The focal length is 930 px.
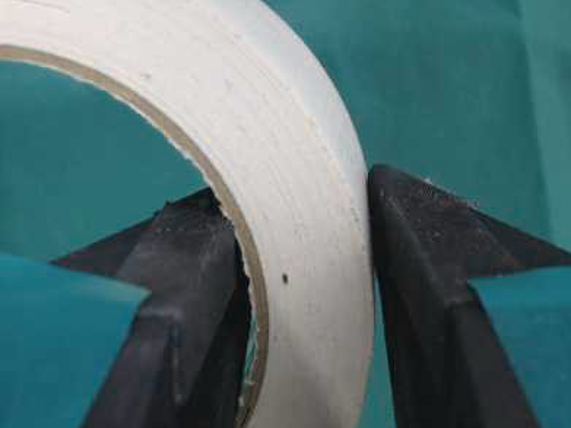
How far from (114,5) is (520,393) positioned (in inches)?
2.68

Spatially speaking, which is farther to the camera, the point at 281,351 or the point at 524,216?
the point at 524,216

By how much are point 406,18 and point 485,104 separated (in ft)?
0.130

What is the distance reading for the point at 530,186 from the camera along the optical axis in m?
0.312

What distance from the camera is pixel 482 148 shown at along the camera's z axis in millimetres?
313

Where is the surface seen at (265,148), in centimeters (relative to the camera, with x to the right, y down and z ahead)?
(-0.3, -0.8, 11.9)

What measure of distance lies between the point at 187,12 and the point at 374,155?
20.5 centimetres

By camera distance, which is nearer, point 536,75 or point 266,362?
point 266,362

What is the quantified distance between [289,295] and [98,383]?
52 millimetres

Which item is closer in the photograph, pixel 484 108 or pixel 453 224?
pixel 453 224

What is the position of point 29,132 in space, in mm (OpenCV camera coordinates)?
(-89, -28, 322)

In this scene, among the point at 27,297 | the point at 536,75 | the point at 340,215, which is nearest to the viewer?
the point at 27,297

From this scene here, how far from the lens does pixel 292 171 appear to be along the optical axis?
0.121 m

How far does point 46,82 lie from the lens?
32.1 cm

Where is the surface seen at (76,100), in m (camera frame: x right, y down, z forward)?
(-0.073, -0.040, 0.321)

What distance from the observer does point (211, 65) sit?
4.56 inches

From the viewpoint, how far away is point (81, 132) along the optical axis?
32.1 cm

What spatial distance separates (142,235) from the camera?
115mm

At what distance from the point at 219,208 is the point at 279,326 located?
0.71 inches

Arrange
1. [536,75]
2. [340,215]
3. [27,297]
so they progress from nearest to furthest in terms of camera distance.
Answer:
[27,297] < [340,215] < [536,75]

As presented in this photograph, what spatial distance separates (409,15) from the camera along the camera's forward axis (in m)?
0.314

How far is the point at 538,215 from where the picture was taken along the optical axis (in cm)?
31.1
